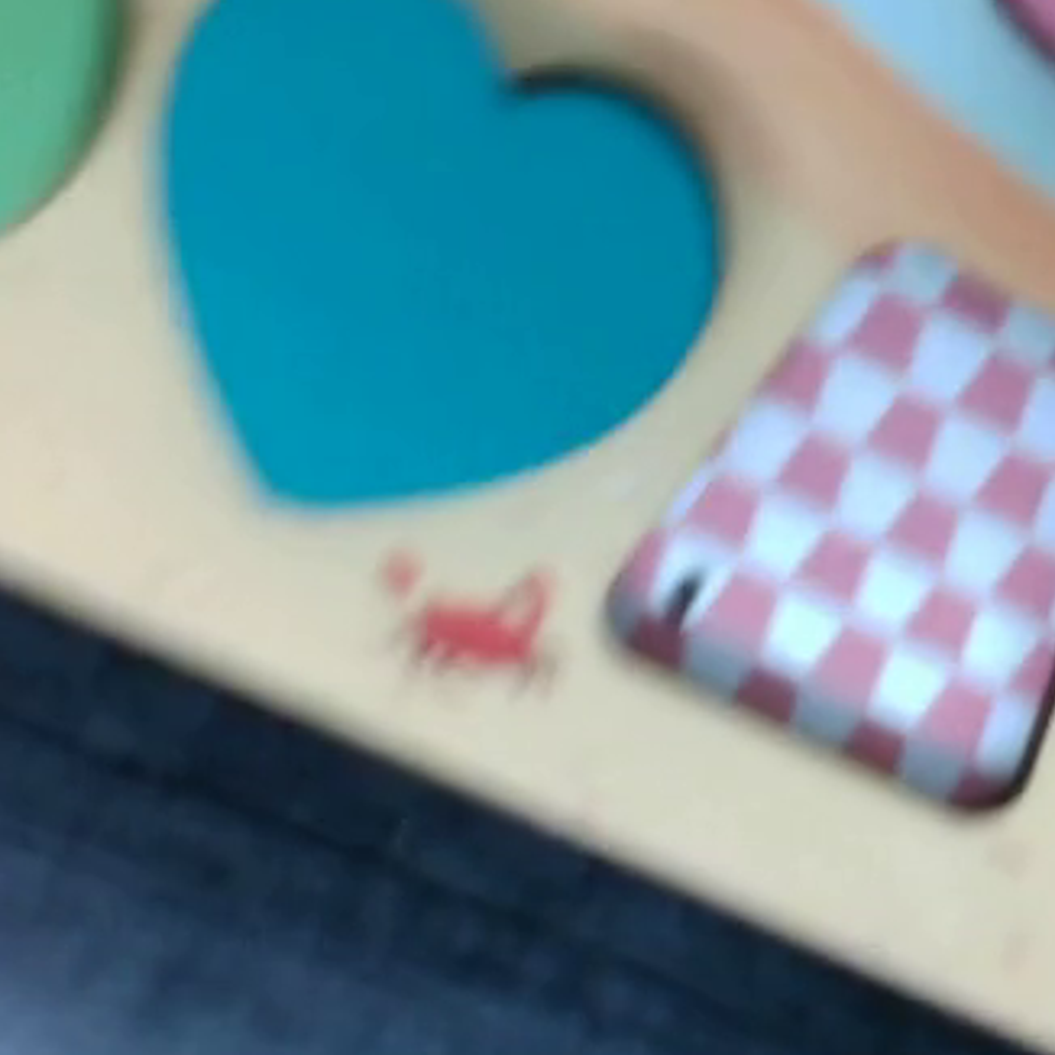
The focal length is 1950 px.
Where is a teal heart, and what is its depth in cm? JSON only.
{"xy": [419, 221], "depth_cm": 11.5}
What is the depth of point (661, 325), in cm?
11.8
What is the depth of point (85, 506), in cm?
12.3
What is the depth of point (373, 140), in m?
0.11
